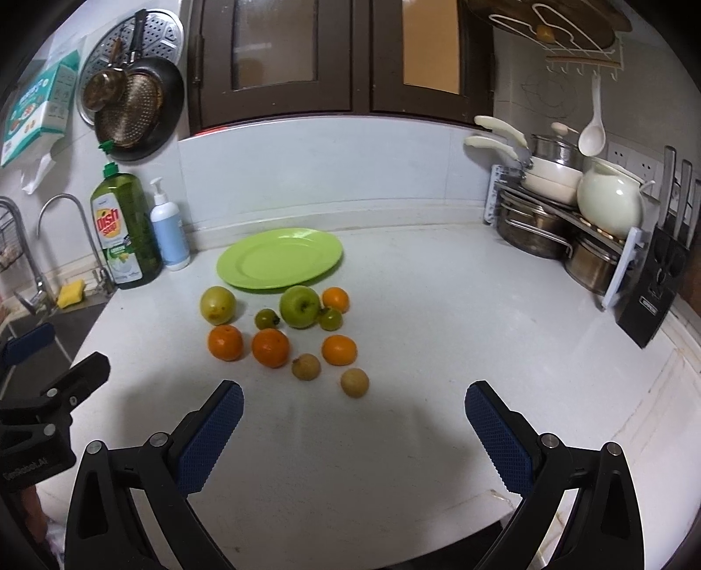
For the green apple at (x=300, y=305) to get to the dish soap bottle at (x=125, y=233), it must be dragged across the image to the left.
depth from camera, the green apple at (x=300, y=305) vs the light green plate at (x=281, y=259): closer
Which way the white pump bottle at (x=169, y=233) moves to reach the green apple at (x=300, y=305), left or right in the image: right.
